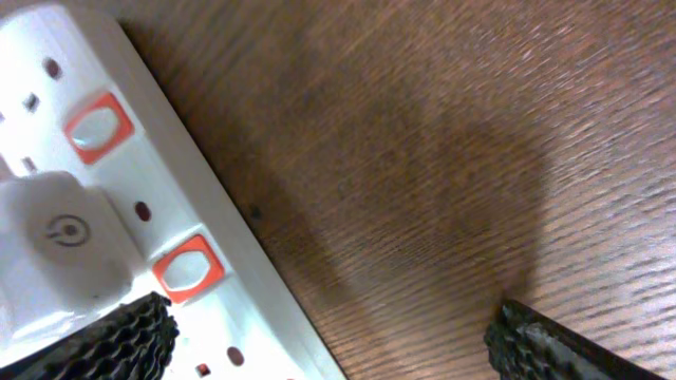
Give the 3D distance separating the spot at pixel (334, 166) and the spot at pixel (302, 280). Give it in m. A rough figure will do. 0.04m
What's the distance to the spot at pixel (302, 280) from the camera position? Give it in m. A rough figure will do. 0.12m
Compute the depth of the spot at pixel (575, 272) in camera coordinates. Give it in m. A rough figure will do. 0.09m
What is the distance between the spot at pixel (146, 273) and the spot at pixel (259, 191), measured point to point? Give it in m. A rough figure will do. 0.04m
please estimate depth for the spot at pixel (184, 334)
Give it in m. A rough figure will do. 0.12m
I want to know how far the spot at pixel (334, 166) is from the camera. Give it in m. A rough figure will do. 0.11m
